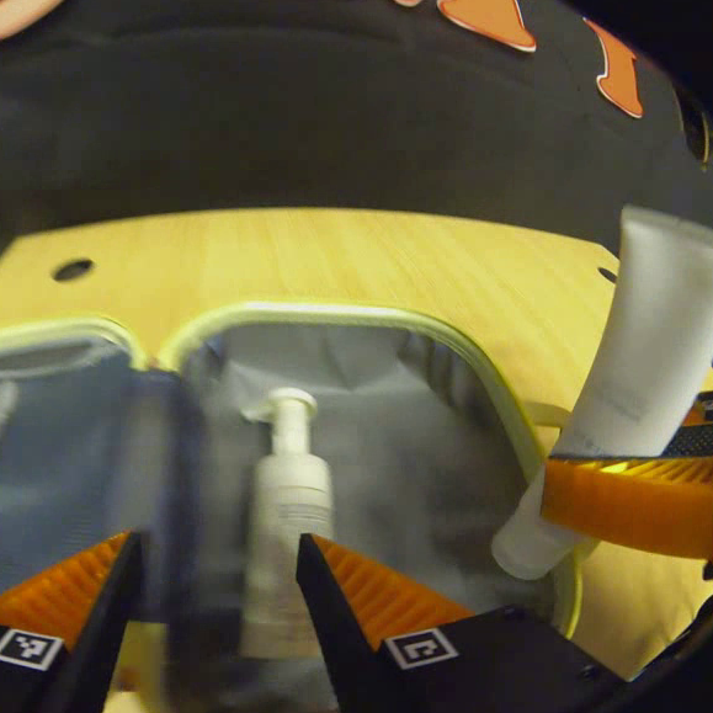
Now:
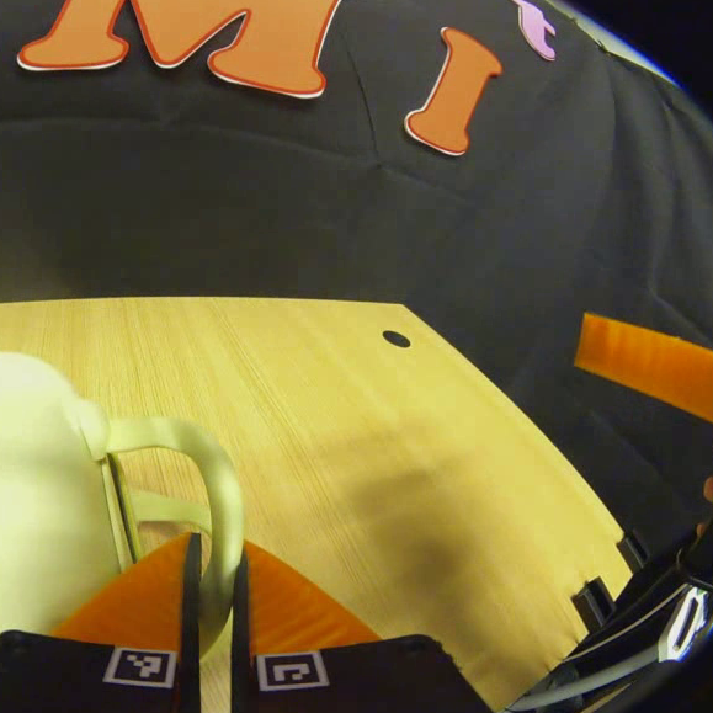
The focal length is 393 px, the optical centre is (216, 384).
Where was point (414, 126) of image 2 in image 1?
[604, 87]
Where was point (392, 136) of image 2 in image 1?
[591, 92]
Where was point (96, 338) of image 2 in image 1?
[358, 246]
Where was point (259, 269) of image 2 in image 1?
[492, 195]
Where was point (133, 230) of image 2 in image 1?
[386, 145]
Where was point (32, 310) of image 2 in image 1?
[277, 218]
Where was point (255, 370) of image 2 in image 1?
[508, 291]
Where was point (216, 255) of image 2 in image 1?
[458, 177]
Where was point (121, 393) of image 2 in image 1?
[403, 301]
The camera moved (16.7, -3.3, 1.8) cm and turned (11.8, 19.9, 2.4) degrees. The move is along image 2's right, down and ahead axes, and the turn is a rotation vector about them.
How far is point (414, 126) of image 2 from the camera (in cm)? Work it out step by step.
Match in image 1: (604, 87)
Lens distortion: too large to triangulate
Estimated depth ≈ 42.3 cm
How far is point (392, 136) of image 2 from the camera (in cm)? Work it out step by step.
Match in image 1: (591, 92)
Lens distortion: too large to triangulate
Estimated depth ≈ 43.6 cm
